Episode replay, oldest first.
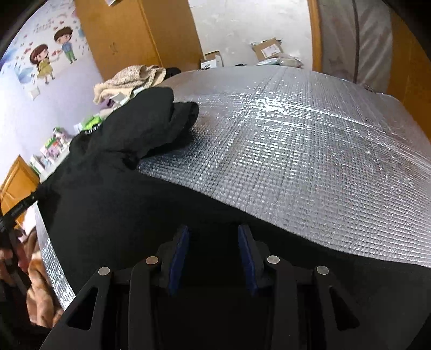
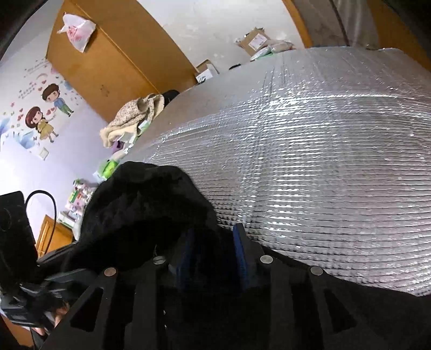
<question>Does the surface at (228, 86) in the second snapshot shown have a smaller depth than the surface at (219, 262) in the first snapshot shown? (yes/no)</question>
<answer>No</answer>
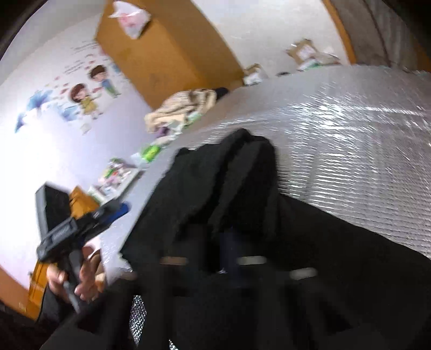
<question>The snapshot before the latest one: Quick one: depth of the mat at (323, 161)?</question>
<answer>0.121 m</answer>
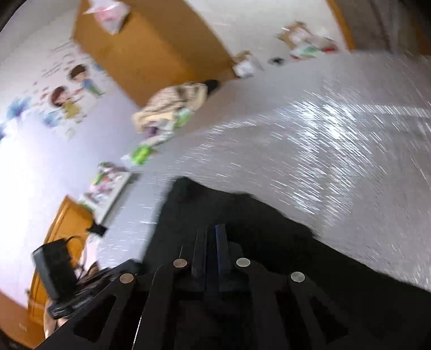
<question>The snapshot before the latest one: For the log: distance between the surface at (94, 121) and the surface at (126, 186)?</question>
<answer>0.804 m</answer>
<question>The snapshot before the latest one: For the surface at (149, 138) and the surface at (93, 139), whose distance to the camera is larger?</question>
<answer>The surface at (149, 138)</answer>
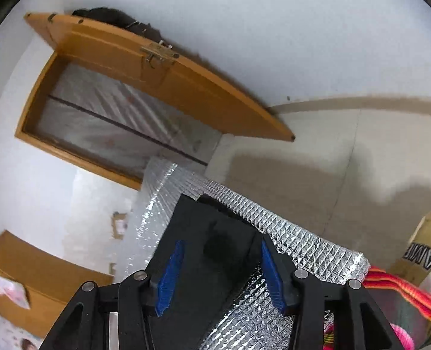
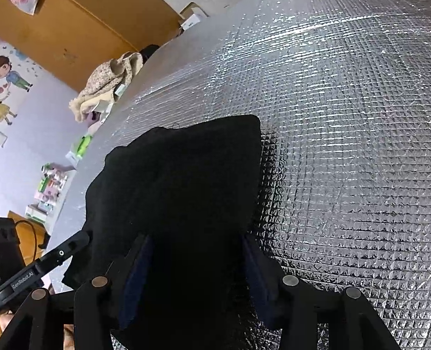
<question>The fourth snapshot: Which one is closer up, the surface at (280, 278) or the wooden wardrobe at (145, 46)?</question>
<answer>The surface at (280, 278)</answer>
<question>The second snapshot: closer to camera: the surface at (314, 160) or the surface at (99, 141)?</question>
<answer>The surface at (314, 160)</answer>
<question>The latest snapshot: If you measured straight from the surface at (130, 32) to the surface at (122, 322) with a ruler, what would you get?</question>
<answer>1.311 m</answer>
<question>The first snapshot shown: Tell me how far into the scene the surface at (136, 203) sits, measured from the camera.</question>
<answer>0.158 m</answer>
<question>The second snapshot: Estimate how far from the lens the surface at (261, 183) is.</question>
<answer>0.145 m</answer>
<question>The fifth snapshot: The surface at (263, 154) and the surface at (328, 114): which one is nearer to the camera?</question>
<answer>The surface at (328, 114)</answer>
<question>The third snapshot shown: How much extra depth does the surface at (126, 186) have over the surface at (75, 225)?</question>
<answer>0.893 m</answer>
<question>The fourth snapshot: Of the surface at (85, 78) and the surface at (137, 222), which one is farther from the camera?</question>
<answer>The surface at (85, 78)</answer>
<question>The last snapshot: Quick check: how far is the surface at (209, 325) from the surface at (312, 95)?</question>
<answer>0.178 m</answer>
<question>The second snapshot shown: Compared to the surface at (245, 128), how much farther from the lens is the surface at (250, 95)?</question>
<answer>0.047 m</answer>
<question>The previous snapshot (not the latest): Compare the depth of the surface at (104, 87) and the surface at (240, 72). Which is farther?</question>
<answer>The surface at (104, 87)</answer>
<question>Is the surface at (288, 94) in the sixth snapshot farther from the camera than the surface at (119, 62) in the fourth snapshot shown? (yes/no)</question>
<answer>No</answer>
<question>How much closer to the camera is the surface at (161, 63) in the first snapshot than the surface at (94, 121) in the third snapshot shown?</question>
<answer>0.320 m</answer>
